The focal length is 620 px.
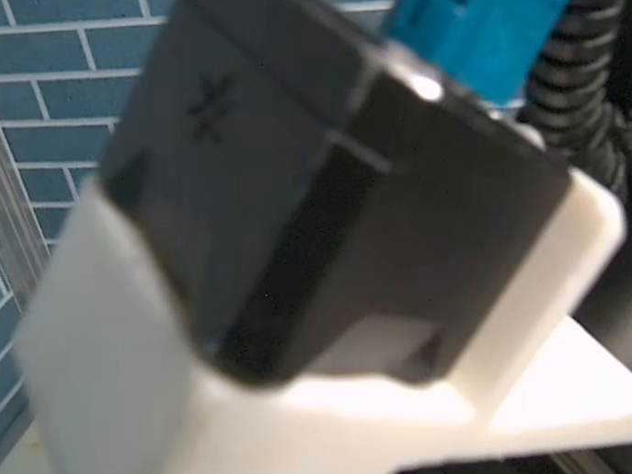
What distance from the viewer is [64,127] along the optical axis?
0.618 metres

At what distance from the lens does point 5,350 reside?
68.6 centimetres

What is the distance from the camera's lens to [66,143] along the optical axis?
2.053 feet

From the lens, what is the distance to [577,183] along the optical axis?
5.5 cm

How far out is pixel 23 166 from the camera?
2.135ft
